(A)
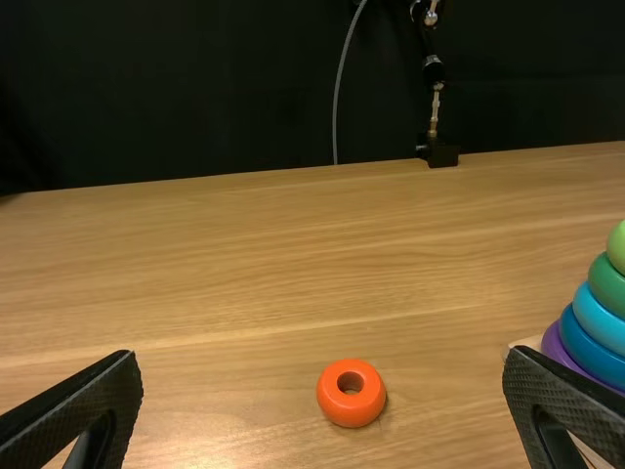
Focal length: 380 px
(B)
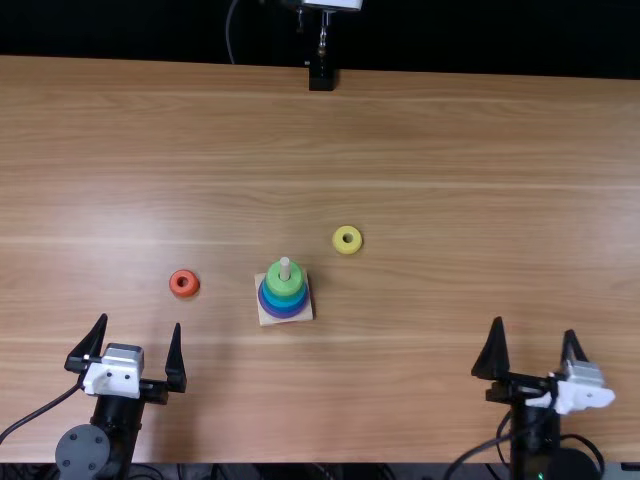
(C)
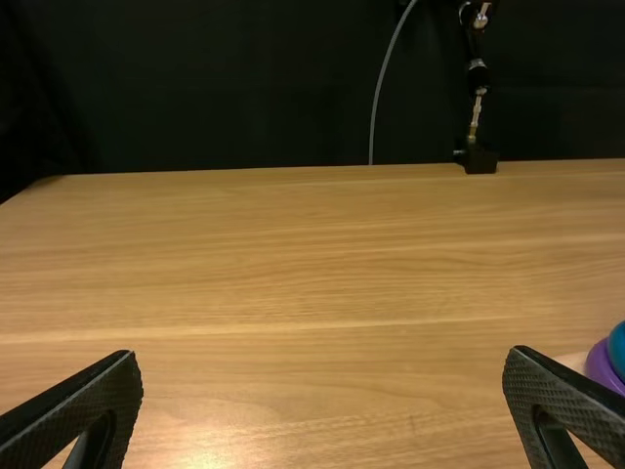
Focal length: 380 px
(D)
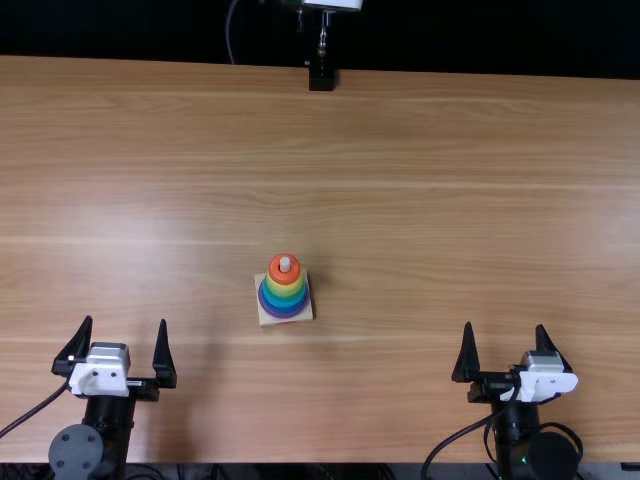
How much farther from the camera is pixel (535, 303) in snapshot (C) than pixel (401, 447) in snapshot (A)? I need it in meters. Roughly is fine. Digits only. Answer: 0.11
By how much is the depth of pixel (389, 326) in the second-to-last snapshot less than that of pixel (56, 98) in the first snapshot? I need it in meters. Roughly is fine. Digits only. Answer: 0.31
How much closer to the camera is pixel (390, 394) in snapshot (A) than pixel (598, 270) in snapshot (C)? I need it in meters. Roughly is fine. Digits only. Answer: 0.11
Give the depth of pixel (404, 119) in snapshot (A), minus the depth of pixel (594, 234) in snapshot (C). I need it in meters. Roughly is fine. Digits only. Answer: 0.28
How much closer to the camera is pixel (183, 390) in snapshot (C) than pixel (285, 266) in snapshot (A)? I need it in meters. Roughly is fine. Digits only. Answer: 0.13
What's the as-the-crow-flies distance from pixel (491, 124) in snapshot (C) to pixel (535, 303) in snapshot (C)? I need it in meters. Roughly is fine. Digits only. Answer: 0.51
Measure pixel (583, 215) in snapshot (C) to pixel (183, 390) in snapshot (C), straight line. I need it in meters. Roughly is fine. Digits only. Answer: 0.48
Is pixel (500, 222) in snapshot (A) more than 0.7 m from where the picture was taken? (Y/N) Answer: N
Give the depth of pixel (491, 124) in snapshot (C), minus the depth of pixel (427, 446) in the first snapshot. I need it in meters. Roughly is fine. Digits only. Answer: 0.51
